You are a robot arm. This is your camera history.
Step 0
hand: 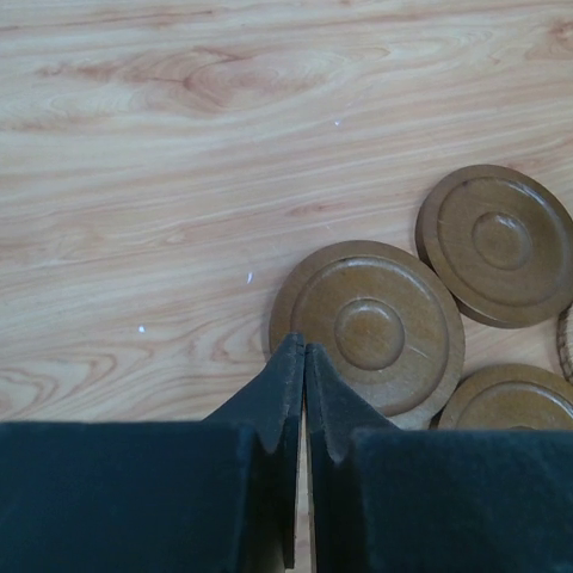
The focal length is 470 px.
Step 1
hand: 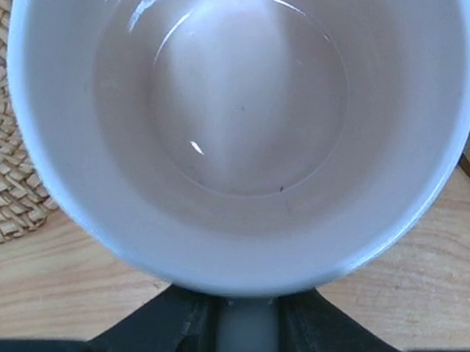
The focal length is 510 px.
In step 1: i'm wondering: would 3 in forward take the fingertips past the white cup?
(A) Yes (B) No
(A)
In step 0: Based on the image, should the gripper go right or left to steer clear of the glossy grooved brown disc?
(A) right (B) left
(B)
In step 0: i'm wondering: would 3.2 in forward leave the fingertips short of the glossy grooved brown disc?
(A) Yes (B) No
(A)
